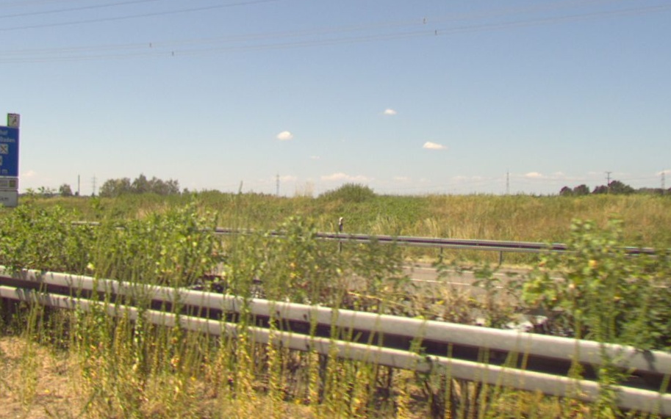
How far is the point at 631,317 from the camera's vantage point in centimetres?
409

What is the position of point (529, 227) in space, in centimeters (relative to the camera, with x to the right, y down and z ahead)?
(674, 56, 2692)

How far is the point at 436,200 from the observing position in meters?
30.8

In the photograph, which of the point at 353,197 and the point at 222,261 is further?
the point at 353,197

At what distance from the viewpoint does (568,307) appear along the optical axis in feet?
13.9

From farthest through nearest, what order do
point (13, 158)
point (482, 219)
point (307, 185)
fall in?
point (13, 158) > point (307, 185) > point (482, 219)

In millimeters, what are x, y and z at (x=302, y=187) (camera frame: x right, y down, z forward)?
(-1655, -1036, 35333)

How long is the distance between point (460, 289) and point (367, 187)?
28.6 meters

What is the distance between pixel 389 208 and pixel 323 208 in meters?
3.32

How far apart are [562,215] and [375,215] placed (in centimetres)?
714

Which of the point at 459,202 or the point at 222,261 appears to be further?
the point at 459,202

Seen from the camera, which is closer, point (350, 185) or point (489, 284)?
point (489, 284)

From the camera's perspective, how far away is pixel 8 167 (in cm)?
4568

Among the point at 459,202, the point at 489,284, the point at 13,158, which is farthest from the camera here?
the point at 13,158

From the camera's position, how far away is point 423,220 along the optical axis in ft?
95.9

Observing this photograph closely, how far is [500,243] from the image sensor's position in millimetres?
23091

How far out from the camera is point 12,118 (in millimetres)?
45916

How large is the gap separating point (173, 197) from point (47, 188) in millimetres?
32695

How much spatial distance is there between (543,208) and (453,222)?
3.20m

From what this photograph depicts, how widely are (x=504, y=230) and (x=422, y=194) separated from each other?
5.73 meters

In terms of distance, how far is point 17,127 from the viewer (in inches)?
1808

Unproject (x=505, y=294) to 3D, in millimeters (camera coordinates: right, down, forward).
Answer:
(1034, 505, 4715)

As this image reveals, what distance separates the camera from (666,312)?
360 cm
